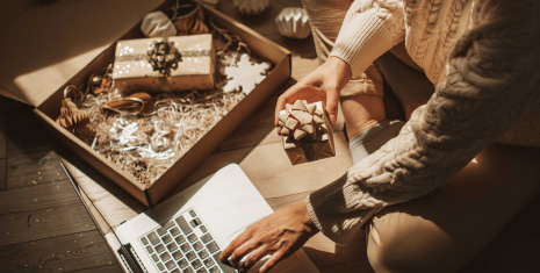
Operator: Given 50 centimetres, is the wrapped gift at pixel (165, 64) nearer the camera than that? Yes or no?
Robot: no
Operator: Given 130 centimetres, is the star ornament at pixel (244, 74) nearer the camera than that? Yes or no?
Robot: yes
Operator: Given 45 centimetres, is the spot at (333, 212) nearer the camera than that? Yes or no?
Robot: no
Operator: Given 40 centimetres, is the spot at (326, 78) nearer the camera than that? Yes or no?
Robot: no
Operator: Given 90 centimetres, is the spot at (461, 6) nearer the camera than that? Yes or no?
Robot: yes
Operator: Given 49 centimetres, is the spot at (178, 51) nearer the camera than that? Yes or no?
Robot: no
